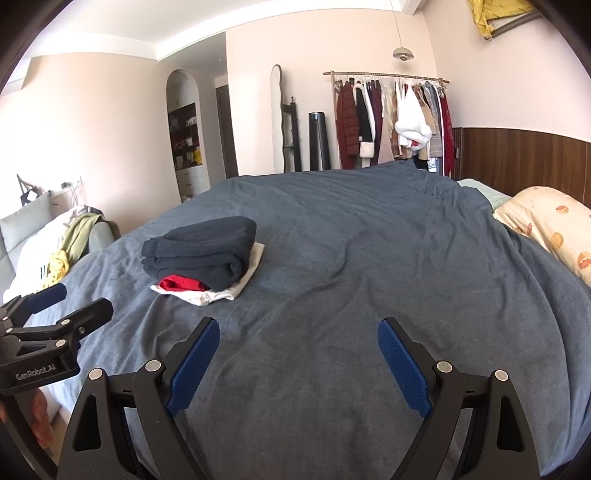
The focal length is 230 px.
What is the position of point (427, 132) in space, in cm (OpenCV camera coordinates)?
(86.6, -81.0, 119.7)

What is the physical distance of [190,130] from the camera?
3172mm

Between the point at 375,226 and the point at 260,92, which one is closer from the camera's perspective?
the point at 375,226

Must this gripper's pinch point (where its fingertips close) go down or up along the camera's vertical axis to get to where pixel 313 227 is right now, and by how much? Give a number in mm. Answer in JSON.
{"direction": "up", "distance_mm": 112}

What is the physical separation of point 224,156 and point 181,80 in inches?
62.94

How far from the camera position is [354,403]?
0.195 m

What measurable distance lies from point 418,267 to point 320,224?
0.325m

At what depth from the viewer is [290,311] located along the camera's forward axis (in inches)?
13.52

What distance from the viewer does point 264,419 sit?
0.608 ft

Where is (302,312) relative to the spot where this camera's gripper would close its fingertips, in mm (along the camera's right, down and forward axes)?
(4, 53, 211)

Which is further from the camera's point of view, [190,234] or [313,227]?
[313,227]

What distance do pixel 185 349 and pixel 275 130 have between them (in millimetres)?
2065

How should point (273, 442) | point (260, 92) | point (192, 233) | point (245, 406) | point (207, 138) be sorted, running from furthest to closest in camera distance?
1. point (207, 138)
2. point (260, 92)
3. point (192, 233)
4. point (245, 406)
5. point (273, 442)

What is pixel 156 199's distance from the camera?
2159 millimetres

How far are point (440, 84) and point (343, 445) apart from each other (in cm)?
202.0

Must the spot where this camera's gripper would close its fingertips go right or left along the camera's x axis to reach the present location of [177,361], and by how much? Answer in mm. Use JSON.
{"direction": "left", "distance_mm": 47}

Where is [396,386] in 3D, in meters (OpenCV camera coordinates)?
(0.107, 0.146, 0.203)

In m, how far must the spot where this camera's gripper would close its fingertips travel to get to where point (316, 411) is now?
0.139

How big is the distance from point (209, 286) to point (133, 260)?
378 mm

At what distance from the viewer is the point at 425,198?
0.823 metres

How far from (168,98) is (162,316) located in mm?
4169

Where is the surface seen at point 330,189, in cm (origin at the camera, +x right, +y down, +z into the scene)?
(15.1, -29.9, 104.4)

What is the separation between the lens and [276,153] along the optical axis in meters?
1.905

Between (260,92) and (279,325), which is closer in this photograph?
(279,325)

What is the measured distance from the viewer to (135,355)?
8.95 inches

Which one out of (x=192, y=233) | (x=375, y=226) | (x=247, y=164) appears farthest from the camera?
(x=247, y=164)

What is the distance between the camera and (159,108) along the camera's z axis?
1914 millimetres
